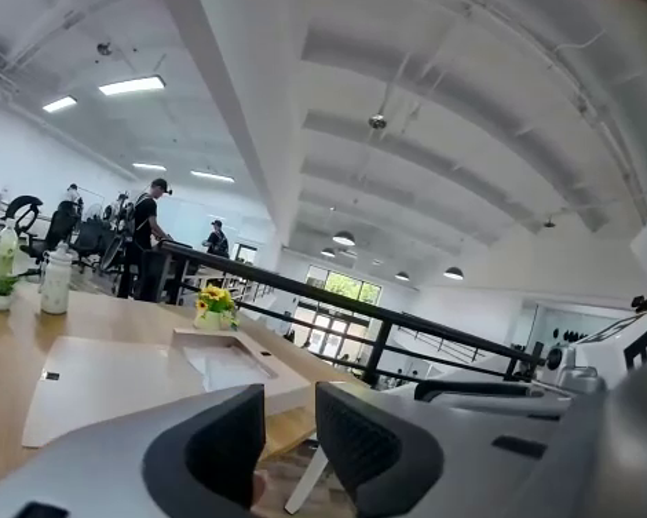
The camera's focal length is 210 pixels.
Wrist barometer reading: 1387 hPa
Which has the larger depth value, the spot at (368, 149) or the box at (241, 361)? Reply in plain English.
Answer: I'd go with the spot at (368, 149).
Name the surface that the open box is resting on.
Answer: A wooden table
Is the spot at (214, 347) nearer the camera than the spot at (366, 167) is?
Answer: yes
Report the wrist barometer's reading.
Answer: The wrist barometer reads 1387 hPa.
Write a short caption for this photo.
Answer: Gripper over a table in a bright workspace
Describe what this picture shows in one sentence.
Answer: A gripper with black jaws faces a wooden table holding an open white box, a small yellow flower arrangement and a bottle, with people, office chairs and a black railing in a large white room behind.
